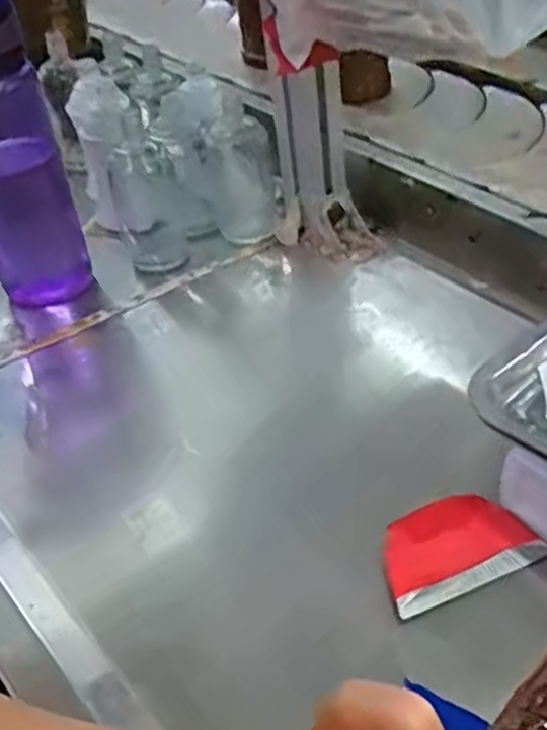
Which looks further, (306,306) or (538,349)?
(306,306)

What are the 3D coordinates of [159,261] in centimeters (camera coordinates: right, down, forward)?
(-9.6, -8.6, 68.4)

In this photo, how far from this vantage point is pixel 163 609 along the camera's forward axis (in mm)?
775

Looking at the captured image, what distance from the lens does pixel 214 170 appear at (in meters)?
0.736

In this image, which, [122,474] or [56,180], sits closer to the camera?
[56,180]

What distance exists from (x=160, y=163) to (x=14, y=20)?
14.6 cm

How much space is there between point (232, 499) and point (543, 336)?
1.336 ft

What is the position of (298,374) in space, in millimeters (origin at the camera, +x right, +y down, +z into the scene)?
(24, 10, 733)

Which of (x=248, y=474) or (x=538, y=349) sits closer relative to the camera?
(x=538, y=349)

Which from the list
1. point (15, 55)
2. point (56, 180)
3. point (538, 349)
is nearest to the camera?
point (538, 349)

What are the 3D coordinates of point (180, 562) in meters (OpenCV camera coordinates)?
(-0.093, 0.200, 0.777)

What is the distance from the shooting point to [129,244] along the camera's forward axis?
28.26 inches

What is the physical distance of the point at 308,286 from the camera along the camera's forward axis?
690mm

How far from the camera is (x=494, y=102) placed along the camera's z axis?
0.815m

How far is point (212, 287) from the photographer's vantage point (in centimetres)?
68.0

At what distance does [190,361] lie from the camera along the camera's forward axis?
0.709 m

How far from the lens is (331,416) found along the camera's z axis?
753 mm

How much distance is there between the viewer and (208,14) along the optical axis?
1.153 metres

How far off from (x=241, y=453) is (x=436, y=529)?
0.368m

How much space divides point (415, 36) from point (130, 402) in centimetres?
38.7

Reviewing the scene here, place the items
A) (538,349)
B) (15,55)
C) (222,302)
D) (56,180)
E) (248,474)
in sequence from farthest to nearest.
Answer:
(248,474), (222,302), (56,180), (15,55), (538,349)

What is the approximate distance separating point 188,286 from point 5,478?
232 mm

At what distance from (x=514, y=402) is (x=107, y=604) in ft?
1.665
